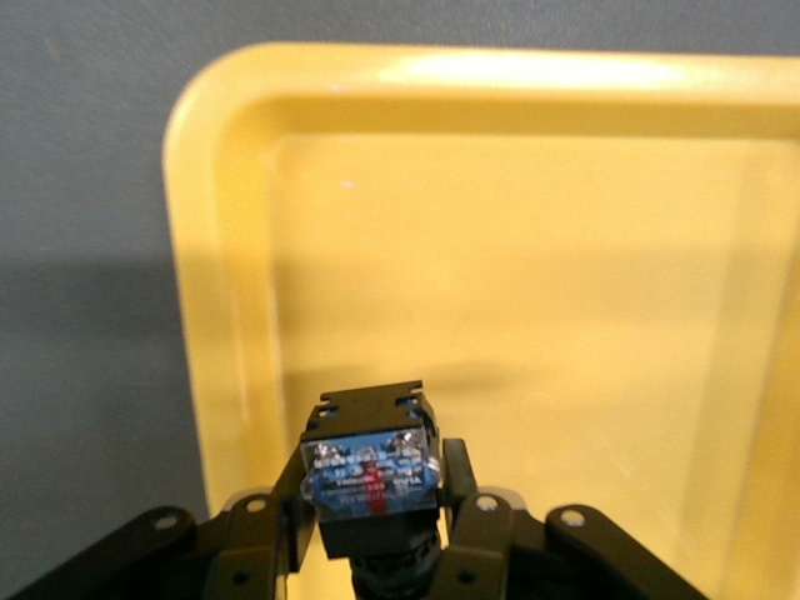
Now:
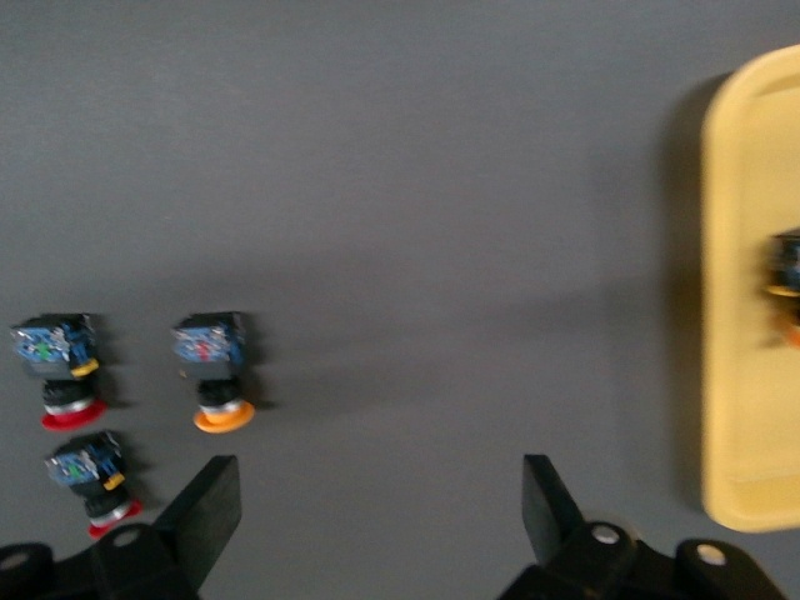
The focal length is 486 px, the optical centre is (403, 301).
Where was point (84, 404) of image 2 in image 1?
out of view
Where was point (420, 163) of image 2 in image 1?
out of view
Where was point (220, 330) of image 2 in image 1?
out of view
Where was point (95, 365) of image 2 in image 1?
out of view
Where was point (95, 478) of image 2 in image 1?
out of view
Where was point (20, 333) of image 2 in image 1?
out of view
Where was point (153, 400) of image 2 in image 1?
out of view
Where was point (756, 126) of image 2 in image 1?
[317, 183]
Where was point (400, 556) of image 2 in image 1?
out of view
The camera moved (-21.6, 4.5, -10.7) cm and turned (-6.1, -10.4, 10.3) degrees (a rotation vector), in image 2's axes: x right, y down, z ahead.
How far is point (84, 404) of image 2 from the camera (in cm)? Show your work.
Same point in image 1: out of view, so can't triangulate
Depth by eye ≈ 34.4 cm
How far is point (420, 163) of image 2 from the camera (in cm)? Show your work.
Same point in image 1: out of view, so can't triangulate
Depth by eye ≈ 30.1 cm
